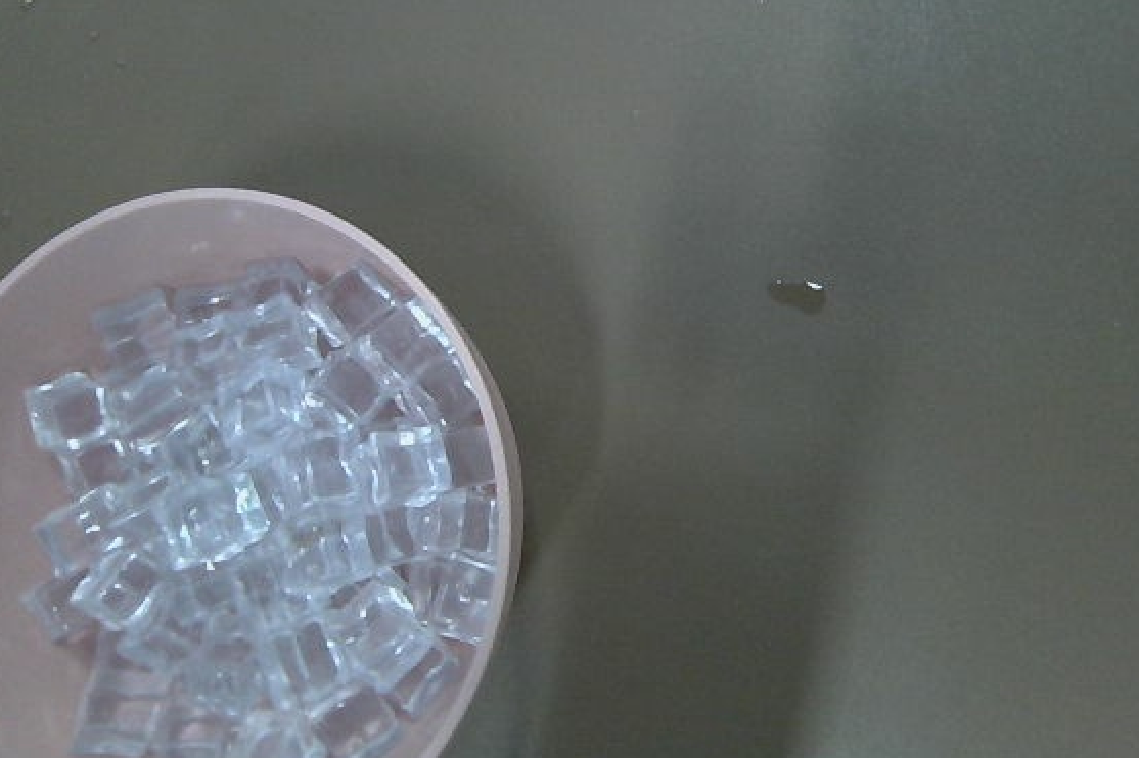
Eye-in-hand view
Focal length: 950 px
> From this photo, how wide is the ice seen at x=64, y=407?
1: 0.5 centimeters 2: 1.1 centimeters 3: 2.5 centimeters
3
